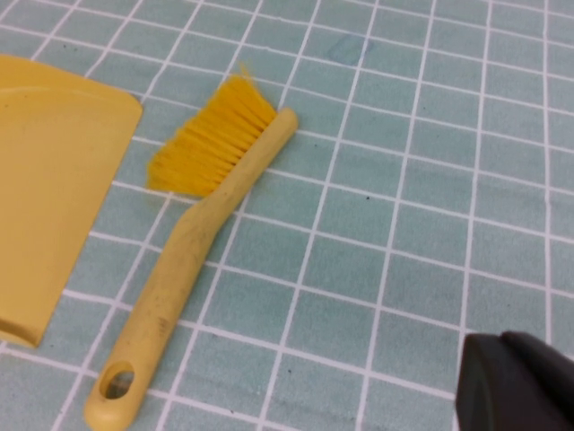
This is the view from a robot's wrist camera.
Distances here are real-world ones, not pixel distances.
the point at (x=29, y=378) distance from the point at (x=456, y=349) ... 22.4 cm
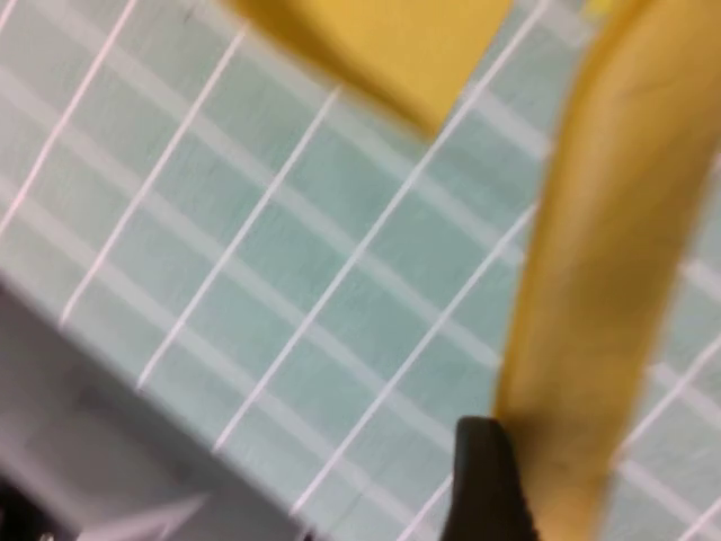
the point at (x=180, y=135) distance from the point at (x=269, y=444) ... 14.4 cm
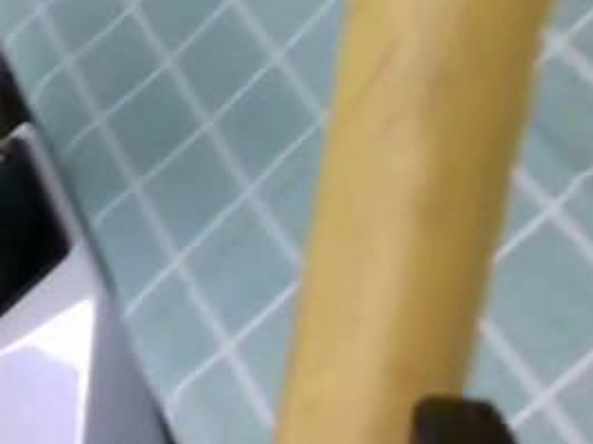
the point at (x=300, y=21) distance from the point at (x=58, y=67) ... 13.4 cm
